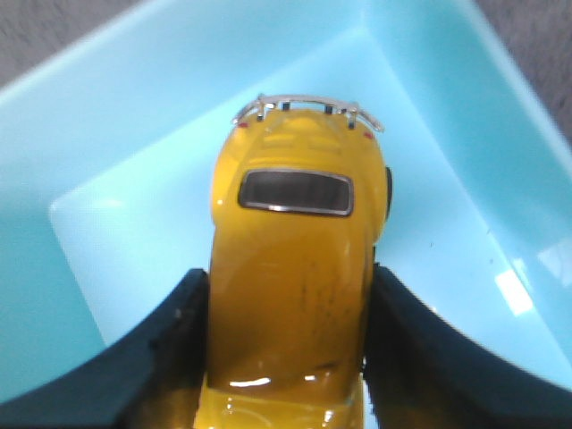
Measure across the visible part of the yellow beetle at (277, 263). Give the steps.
Real span: about 3.6 cm
Endpoints: (212, 259), (372, 270)
Apparent span = sqrt((372 - 212)^2 + (270 - 259)^2) = 160 px
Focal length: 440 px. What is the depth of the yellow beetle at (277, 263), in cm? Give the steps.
Depth = focal length * real span / apparent span = 440 * 3.6 / 160 = 9.9 cm
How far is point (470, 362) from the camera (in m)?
0.069
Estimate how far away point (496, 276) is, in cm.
21.7
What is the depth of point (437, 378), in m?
0.064
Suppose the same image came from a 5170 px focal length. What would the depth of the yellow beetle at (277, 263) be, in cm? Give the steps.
Depth = focal length * real span / apparent span = 5170 * 3.6 / 160 = 116.3 cm
